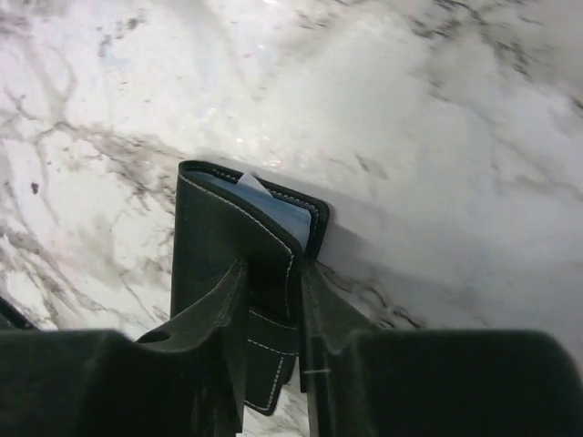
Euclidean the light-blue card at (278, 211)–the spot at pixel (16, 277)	27 centimeters
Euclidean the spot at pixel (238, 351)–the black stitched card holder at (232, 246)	5 centimeters
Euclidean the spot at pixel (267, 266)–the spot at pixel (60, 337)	11 centimeters
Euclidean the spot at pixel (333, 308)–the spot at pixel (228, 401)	4 centimeters
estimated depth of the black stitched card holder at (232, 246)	15 centimeters
